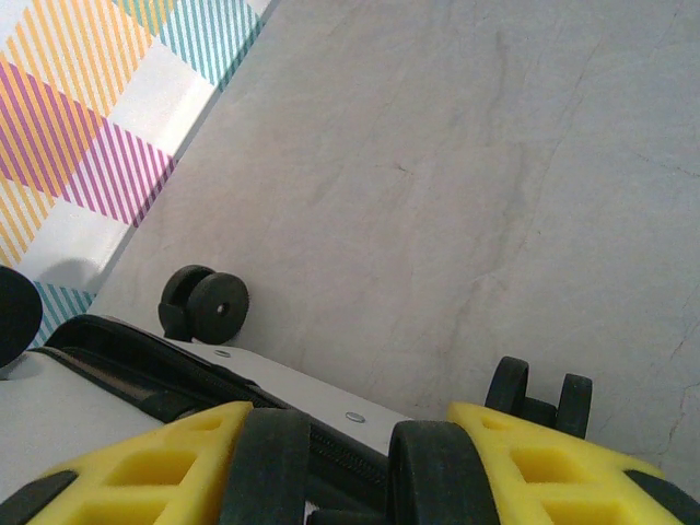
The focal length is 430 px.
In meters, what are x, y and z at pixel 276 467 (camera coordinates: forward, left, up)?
(0.063, 0.010, -0.030)

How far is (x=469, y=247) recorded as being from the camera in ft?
0.952

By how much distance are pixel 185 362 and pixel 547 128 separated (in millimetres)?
266

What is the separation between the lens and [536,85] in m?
0.297

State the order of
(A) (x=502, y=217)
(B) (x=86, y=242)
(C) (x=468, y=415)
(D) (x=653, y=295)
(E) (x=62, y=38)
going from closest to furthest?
(C) (x=468, y=415)
(D) (x=653, y=295)
(A) (x=502, y=217)
(E) (x=62, y=38)
(B) (x=86, y=242)

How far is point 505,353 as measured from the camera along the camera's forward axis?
26.3 centimetres

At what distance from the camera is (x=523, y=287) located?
0.879 ft

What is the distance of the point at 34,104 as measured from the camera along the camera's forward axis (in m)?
0.351

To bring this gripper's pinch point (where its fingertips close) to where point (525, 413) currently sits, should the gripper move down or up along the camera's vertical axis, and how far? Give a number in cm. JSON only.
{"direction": "down", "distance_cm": 3.6}

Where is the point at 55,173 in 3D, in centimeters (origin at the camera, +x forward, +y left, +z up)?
(38.7, 26.3, 8.3)

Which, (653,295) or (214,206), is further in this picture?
(214,206)

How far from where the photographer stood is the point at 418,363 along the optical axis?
286 millimetres

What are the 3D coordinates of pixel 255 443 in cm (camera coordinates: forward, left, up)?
(6.8, 1.4, -2.8)

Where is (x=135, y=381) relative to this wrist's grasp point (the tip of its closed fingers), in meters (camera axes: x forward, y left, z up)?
(0.112, 0.101, -0.021)

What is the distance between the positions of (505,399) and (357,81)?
28.8 centimetres

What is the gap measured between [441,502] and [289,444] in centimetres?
2.4

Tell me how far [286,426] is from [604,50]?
0.325 meters

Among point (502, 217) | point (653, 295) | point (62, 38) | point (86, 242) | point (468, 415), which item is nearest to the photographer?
point (468, 415)

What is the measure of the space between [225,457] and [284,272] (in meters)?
0.287

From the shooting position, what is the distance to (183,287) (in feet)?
1.119

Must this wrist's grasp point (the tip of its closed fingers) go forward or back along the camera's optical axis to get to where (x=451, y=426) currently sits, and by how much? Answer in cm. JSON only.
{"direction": "back", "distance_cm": 1.9}

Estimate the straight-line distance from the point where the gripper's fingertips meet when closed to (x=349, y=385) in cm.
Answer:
21.8

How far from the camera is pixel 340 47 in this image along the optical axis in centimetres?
39.0

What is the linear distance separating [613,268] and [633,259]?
0.038ft

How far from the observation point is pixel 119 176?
1.411 ft

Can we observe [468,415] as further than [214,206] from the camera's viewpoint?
No

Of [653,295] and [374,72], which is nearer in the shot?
[653,295]
